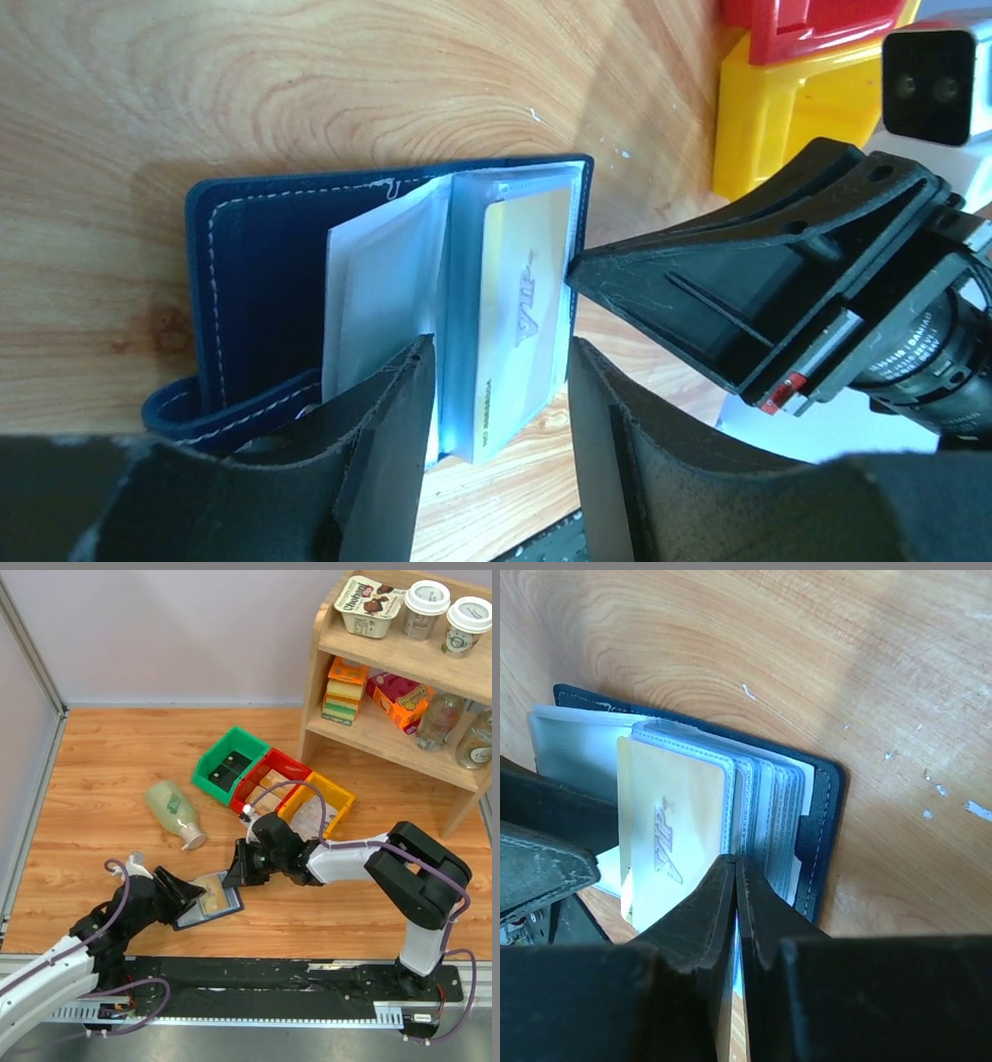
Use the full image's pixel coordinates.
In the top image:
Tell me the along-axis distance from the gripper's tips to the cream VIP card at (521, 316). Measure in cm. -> 1.6 cm.
